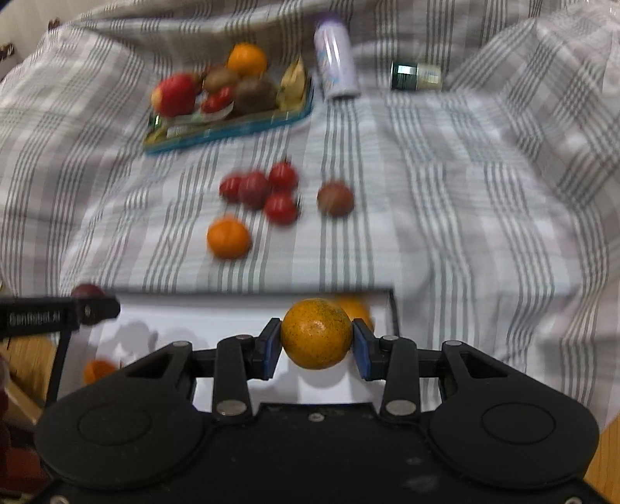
depth from camera for point (448, 107)
Answer in millimeters. Answer in a sentence.
Point (448, 107) has a depth from the camera of 405 millimeters.
Measure point (339, 369) to point (129, 56), straight line. Answer in millimeters. Answer in a sentence.
A straight line from point (339, 369) to point (129, 56) would be 717 millimeters long.
Relative to the camera, is point (180, 82) farther off than point (326, 282)? Yes or no?
Yes.
What depth would a depth sensor at the camera report for point (351, 378) in millimeters? Answer in a sentence.
Point (351, 378) lies at roughly 215 millimeters from the camera.
